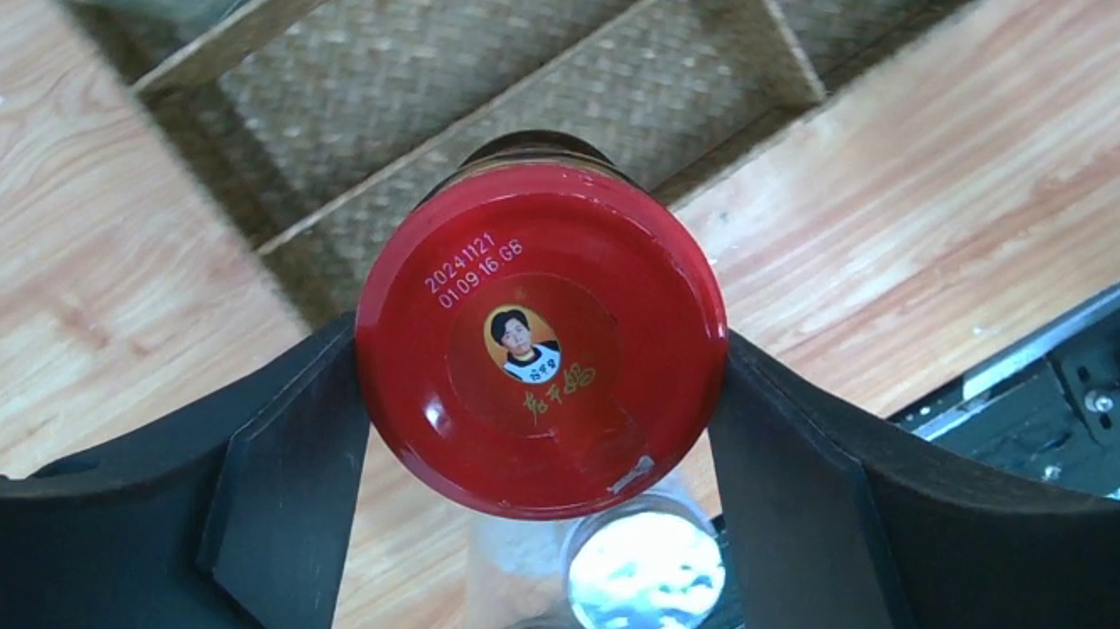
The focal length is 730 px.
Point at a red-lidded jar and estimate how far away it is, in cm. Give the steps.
Location: (542, 322)
Opposite edges: (411, 470), (669, 213)
Apparent size = √((669 − 411)² + (470 − 213)²) = 364 px
Physical size ≈ 6.4 cm
Distance = focal length × physical size ÷ apparent size = 730 × 6.4 ÷ 364 = 12.8 cm
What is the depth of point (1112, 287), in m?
0.42
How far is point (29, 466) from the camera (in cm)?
38.9
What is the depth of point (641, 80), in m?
0.37
